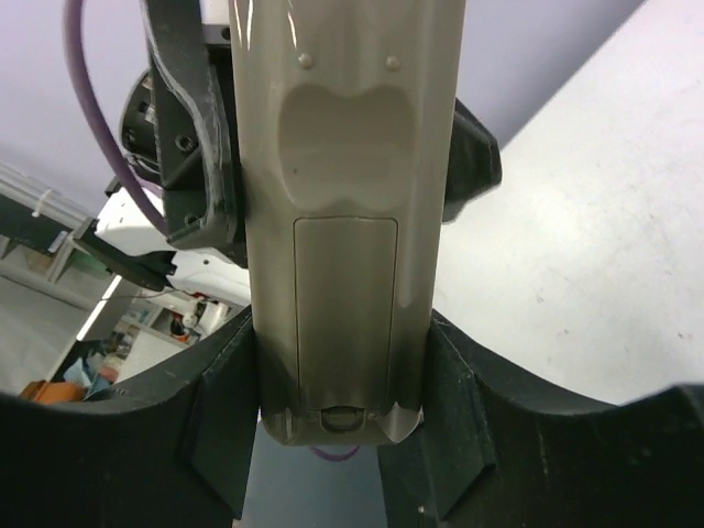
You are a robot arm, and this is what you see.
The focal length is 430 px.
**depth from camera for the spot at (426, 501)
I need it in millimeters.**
450 millimeters

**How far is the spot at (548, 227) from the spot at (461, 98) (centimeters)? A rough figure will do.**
28 centimeters

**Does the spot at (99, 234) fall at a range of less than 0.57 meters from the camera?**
yep

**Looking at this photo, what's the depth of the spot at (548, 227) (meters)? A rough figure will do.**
0.51 meters

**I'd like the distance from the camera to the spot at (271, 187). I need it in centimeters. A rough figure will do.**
10 centimeters

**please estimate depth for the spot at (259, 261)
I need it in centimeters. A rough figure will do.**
11 centimeters

